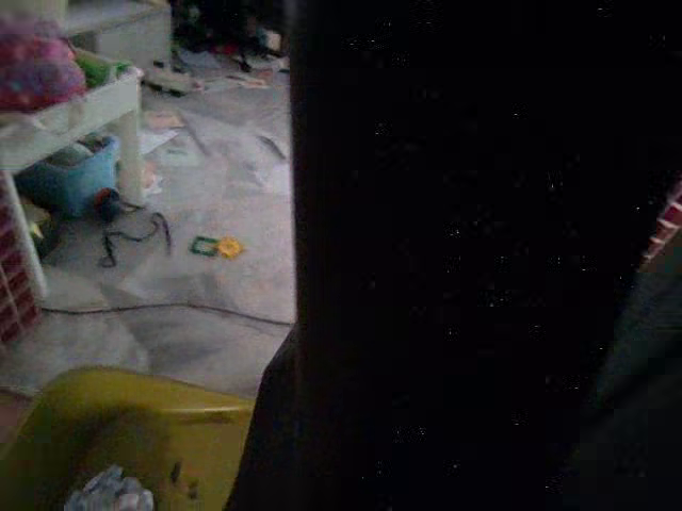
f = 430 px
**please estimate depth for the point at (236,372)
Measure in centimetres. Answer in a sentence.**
From the viewpoint of this photo, the point at (236,372) is 94.5 centimetres away.

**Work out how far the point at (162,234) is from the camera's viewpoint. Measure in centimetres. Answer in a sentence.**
Along the camera's viewing axis, the point at (162,234) is 122.4 centimetres out.

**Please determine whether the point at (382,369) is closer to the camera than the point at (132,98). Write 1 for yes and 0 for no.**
1

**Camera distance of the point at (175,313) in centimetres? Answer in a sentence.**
The point at (175,313) appears at a camera distance of 103.0 centimetres.

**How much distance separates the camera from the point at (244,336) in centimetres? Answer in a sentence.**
The z-distance from the camera to the point at (244,336) is 101.9 centimetres.

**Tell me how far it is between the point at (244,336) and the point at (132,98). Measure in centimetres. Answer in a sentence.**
The direct distance between the point at (244,336) and the point at (132,98) works out to 64.7 centimetres.

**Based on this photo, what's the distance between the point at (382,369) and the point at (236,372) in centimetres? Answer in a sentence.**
The vector from the point at (382,369) to the point at (236,372) has a length of 94.9 centimetres.

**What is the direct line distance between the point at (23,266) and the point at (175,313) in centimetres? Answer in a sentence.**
In the real scene, the point at (23,266) and the point at (175,313) are separated by 31.2 centimetres, point to point.

